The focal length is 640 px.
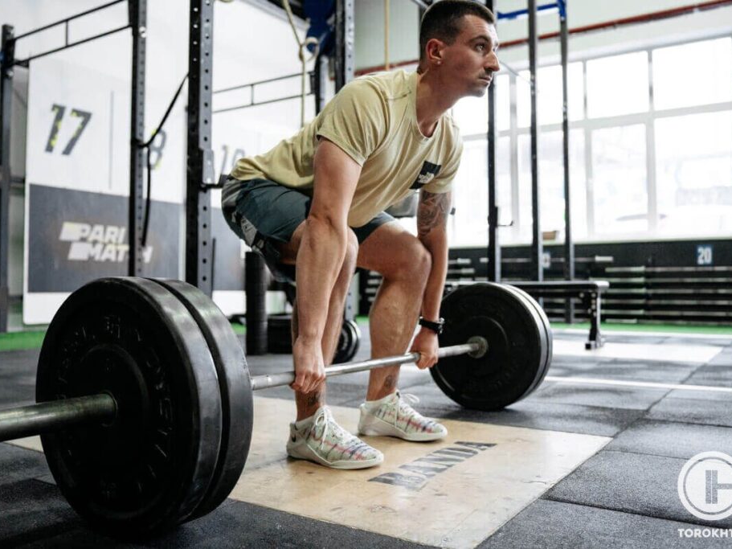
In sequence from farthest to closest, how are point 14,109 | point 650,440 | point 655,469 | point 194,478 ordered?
point 14,109 > point 650,440 > point 655,469 > point 194,478

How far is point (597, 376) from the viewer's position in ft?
10.2

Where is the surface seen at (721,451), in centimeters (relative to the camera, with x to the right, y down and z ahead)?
(90, 45, 164)

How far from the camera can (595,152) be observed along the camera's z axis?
25.5 feet

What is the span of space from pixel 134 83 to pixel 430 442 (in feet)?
10.2

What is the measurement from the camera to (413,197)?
7.44 ft

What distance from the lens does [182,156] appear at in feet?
21.9

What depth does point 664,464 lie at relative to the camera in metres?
1.50

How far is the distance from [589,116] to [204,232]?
664 cm

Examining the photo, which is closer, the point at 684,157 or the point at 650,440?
the point at 650,440

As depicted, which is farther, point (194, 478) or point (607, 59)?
point (607, 59)

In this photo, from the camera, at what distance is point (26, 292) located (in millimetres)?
5311

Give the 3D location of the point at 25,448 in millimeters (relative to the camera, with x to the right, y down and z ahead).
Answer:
(-909, 463, 1703)

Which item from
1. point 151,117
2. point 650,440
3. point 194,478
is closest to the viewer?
point 194,478

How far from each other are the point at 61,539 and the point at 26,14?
575 centimetres

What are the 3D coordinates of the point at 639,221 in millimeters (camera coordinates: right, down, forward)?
(3188, -619, 7555)

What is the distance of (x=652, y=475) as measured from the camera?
141 centimetres

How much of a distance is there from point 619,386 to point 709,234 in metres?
4.99

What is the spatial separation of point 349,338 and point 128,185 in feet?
12.5

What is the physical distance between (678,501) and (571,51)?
291 inches

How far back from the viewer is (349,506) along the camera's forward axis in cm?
122

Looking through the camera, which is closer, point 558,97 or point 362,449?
point 362,449

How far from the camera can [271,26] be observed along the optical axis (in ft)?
25.9
